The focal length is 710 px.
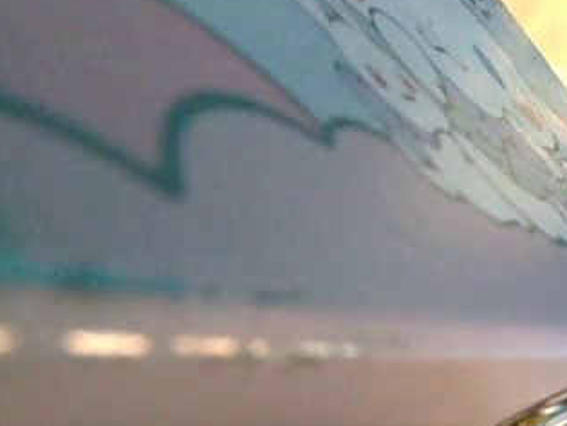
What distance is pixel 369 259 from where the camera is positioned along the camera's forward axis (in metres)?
0.057

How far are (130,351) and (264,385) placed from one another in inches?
0.45

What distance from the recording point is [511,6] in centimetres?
48.6

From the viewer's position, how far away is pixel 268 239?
50mm

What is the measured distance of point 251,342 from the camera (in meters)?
0.046

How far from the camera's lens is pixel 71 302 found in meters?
0.039

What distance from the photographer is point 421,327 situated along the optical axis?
0.185ft

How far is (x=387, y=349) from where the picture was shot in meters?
0.054

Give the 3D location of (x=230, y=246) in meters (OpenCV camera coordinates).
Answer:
(-0.003, 0.002, 0.047)

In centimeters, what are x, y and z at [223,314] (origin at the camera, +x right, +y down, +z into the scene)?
(-0.4, 0.6, 4.4)

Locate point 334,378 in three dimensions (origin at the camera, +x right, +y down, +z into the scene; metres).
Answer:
(0.004, 0.013, 0.053)

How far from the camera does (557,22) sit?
470mm

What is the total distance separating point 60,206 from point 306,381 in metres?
0.021

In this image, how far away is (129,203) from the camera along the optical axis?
0.044 meters

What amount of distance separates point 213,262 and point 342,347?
0.012 metres
